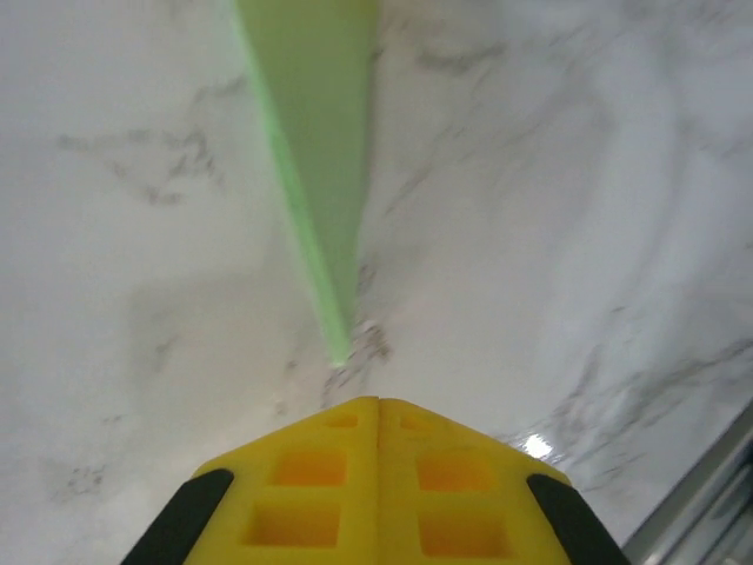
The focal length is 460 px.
The distance from the camera to the paper plane seen at (315, 130) comes out to 4.3 inches.
To line up with the paper plane seen at (315, 130), the gripper must shift left.
